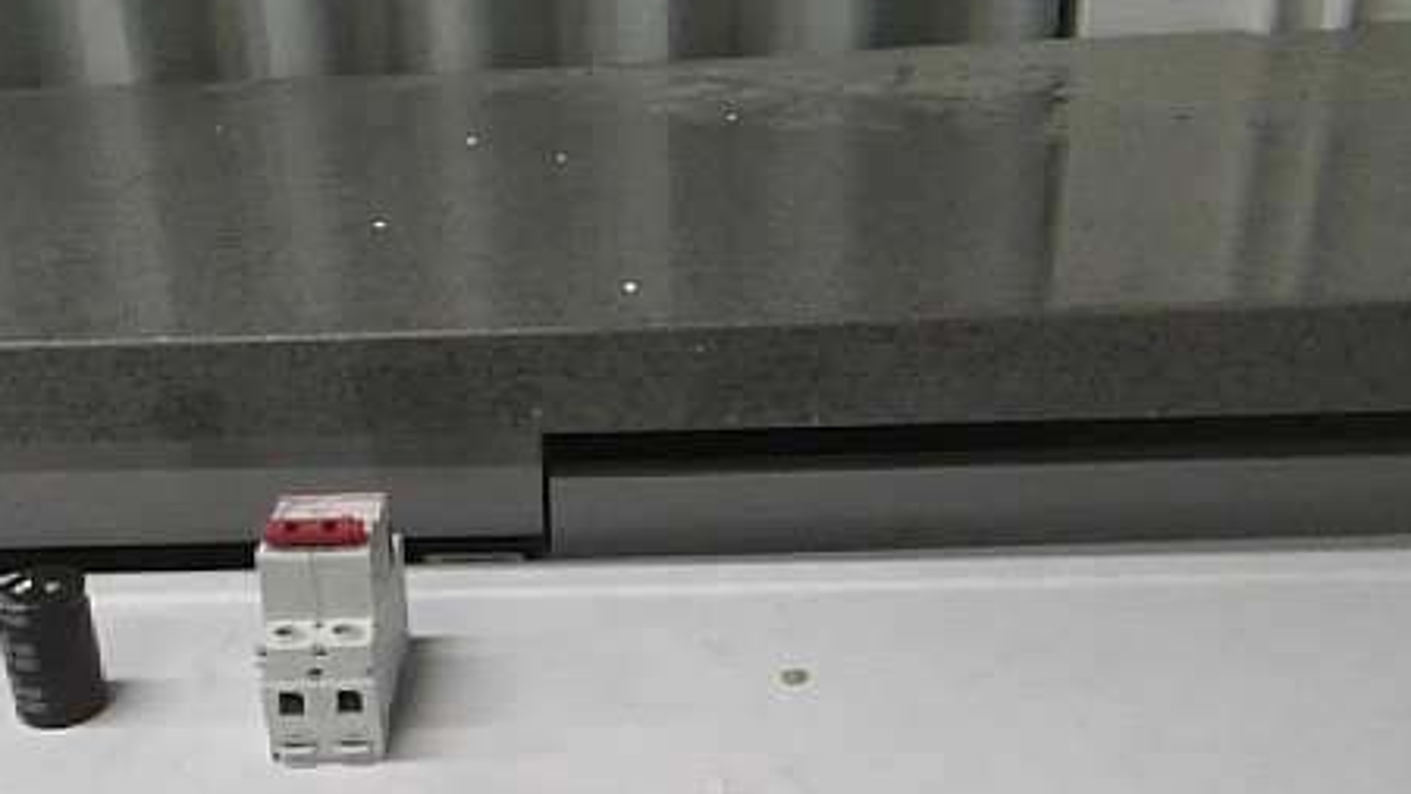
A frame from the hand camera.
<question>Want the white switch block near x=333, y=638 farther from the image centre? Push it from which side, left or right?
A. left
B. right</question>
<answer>B</answer>
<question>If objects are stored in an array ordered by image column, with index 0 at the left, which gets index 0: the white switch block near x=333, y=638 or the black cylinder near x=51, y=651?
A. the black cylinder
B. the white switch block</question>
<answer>A</answer>
